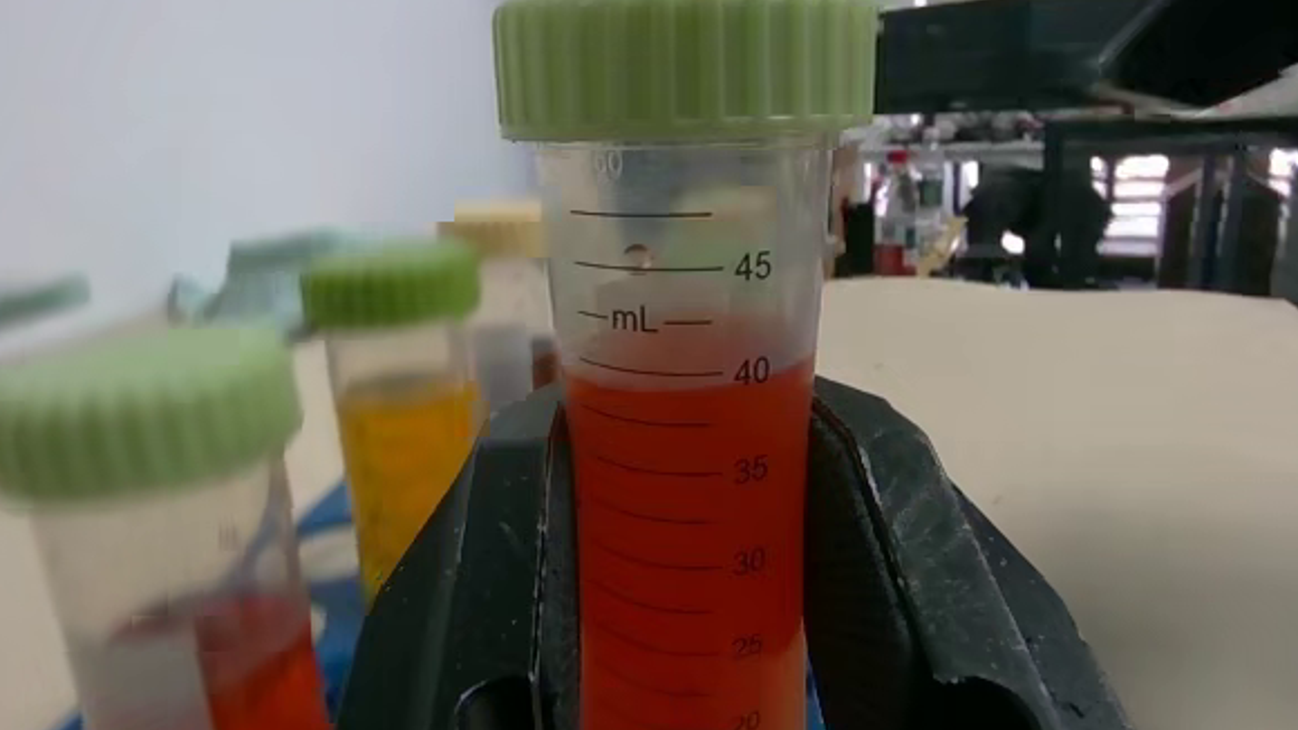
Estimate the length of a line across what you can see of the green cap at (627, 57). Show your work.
Real size ~ 3.2 cm
Opposite edges: (495, 57), (873, 57)
Apparent size = 873 - 495 = 378 px
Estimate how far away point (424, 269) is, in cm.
16.0
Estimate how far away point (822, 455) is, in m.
0.08
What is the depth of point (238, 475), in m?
0.10
